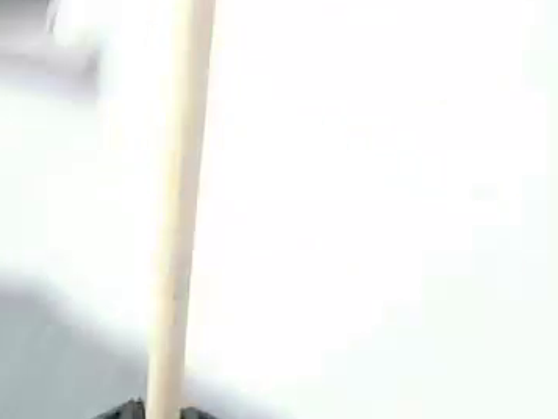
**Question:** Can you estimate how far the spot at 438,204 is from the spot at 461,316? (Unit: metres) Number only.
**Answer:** 0.082

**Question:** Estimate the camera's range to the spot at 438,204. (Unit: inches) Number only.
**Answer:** 20.1

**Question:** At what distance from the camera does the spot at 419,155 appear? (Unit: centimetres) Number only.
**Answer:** 51.1

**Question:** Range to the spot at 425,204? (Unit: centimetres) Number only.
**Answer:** 51.5

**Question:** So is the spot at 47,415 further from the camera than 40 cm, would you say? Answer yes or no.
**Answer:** yes

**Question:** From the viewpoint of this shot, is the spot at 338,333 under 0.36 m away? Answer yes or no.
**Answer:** no

